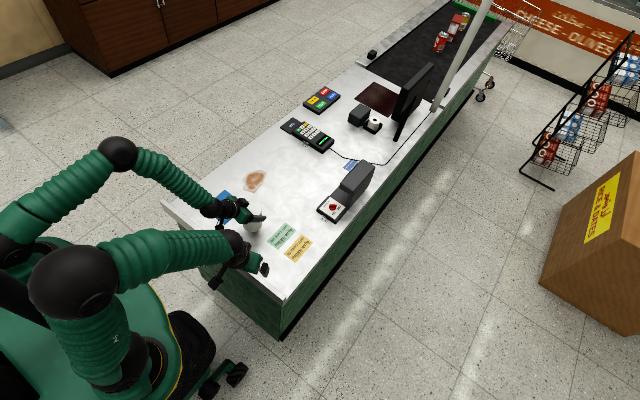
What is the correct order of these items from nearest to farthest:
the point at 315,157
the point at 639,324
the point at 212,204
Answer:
the point at 212,204 < the point at 315,157 < the point at 639,324

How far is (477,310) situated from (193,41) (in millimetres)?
3726

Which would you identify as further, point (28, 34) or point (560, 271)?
point (28, 34)

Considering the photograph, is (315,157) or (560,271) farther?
(560,271)

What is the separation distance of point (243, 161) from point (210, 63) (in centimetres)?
230.7

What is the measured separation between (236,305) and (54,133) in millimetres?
2120

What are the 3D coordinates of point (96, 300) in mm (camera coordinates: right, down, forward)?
(-275, 124, 403)

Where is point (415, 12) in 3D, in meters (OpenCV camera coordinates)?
(1.340, -2.632, 4.602)

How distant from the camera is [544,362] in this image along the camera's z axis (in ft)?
6.744

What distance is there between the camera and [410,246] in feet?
7.941

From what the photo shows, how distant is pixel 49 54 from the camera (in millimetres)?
3080

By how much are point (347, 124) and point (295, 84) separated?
1758 mm

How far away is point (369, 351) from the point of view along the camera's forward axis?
1.969 metres

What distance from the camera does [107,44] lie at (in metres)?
2.798

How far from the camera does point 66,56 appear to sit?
3.177 meters

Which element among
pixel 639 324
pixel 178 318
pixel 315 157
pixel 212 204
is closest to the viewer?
pixel 212 204

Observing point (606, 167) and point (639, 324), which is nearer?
point (639, 324)

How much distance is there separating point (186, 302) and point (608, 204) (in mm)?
2769

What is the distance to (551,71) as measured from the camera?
388.8 centimetres

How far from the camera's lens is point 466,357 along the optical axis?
2016mm

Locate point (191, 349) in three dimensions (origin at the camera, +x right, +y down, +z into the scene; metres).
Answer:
(-0.480, 0.558, 1.224)

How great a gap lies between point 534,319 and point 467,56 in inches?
74.76

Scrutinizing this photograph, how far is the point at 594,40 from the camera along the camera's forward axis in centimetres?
347.9
